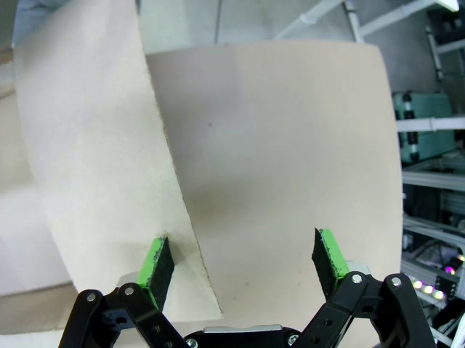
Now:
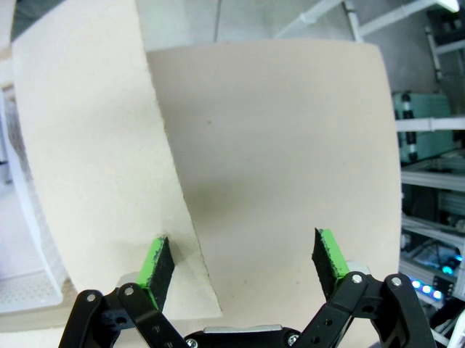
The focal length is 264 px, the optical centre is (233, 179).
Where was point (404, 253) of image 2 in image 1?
[406, 253]
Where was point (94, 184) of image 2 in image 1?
[93, 186]
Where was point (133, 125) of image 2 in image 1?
[132, 127]
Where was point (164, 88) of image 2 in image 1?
[164, 90]
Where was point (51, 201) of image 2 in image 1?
[52, 203]
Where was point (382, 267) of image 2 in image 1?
[383, 267]
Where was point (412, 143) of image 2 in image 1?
[413, 143]
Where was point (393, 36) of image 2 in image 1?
[393, 36]
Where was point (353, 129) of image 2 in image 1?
[353, 129]
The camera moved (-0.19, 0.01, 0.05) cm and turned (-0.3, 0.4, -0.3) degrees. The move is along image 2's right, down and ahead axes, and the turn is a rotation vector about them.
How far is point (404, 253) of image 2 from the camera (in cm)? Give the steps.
Same point in image 1: (406, 253)
Lens distortion: too large to triangulate
Depth ≈ 124.9 cm
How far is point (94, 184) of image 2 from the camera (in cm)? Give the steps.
Same point in image 1: (93, 186)
Lens distortion: too large to triangulate
Depth ≈ 14.0 cm
